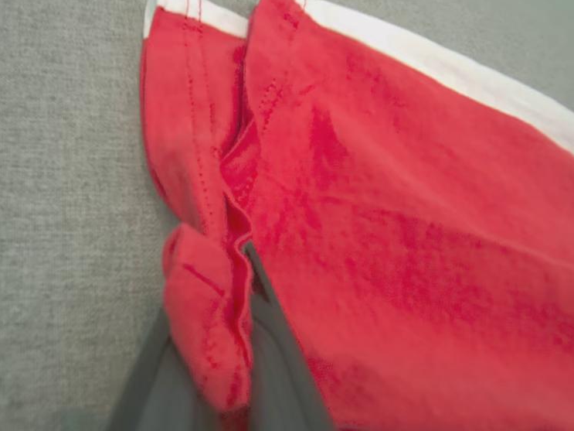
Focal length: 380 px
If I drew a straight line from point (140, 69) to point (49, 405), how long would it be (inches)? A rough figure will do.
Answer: 4
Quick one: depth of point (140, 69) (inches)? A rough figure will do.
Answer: 5
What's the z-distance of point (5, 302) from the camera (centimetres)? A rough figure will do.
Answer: 7
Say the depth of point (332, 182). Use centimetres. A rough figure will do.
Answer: 12
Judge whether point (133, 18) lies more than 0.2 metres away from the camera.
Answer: No
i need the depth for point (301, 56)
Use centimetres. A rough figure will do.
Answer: 14
